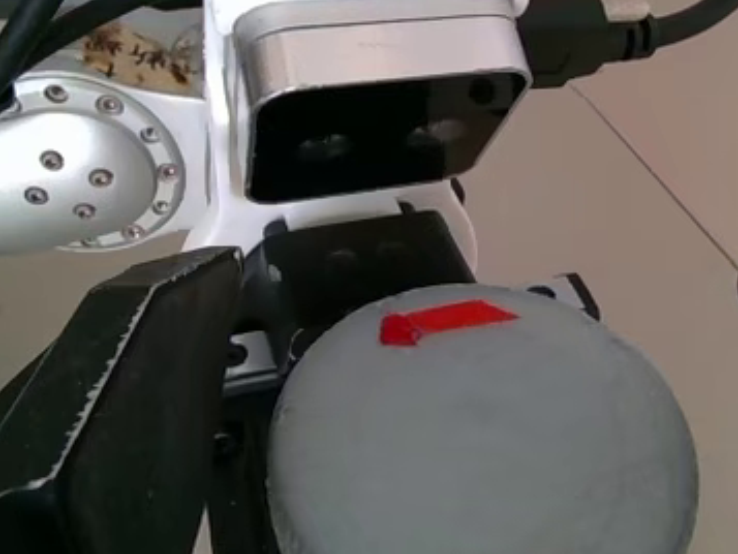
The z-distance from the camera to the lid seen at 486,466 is 8.8 cm.
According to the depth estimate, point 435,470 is 8.8 cm from the camera.
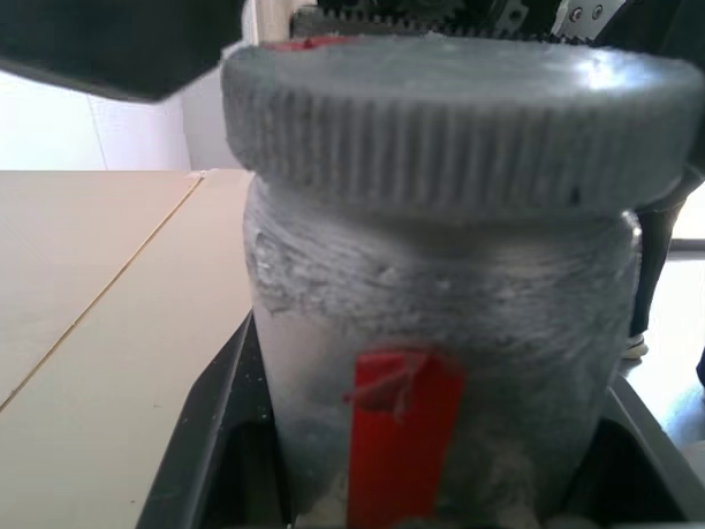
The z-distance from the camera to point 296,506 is 6.5 cm.
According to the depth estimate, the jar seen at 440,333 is 5.8 cm from the camera.
